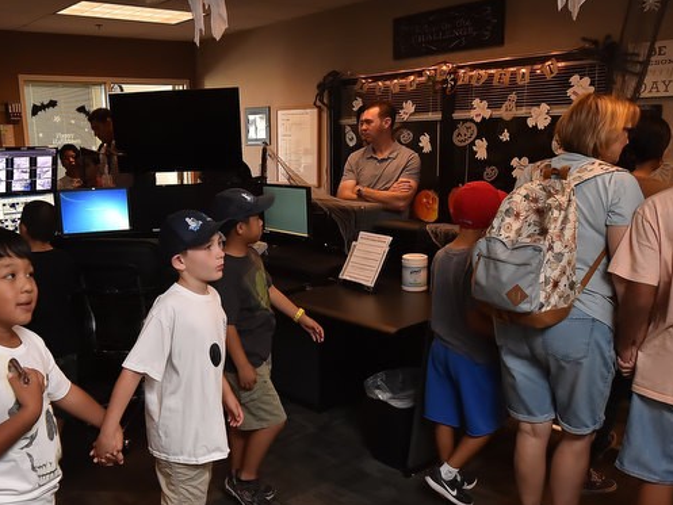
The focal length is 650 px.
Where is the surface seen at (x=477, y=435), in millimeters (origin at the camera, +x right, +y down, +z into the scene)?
(515, 693, 2511)

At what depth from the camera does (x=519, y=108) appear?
16.4 feet

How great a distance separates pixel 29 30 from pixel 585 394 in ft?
19.7

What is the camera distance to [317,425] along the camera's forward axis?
3239 millimetres

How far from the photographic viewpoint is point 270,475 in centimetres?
273

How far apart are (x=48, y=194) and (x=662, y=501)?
3.88 meters

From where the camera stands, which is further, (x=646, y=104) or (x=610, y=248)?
(x=646, y=104)

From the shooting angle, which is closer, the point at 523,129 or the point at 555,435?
the point at 555,435

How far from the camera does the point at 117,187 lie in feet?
13.9

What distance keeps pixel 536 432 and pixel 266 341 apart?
984mm

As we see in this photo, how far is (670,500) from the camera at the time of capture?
6.50 ft

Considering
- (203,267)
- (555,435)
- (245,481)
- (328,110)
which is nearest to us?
(203,267)

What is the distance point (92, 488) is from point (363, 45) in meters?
4.50

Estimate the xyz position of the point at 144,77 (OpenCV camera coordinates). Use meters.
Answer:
(-2.14, -1.91, 7.13)

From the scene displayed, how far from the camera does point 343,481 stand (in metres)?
2.71

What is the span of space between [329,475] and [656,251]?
1.54 meters

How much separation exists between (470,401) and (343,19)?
4.41 m

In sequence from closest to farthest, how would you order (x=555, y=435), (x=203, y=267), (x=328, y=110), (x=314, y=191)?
(x=203, y=267) → (x=555, y=435) → (x=314, y=191) → (x=328, y=110)

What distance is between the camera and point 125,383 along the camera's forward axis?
167 cm

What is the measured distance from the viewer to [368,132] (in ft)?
13.1

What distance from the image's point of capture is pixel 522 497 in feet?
7.60

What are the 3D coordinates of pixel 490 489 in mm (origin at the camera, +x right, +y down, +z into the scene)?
(613, 971, 2711)
